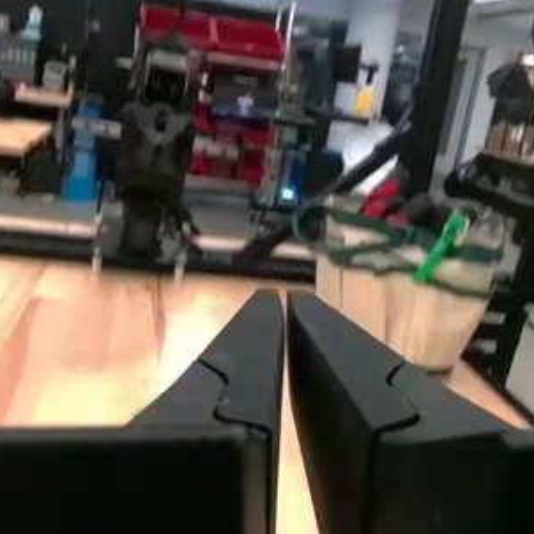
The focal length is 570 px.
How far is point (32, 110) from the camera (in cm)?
439.9
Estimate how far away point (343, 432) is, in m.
0.07
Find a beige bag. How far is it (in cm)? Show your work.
Position in the image: (425, 313)
Endpoints: (317, 267), (489, 299)
Size in the image = sqrt((489 - 317)^2 + (299 - 267)^2) = 175 px
True size ≈ 18.3 cm
Distance from the camera = focal length * true size / size in the image = 570 * 18.3 / 175 = 59.6 cm
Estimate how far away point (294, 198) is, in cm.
451.4
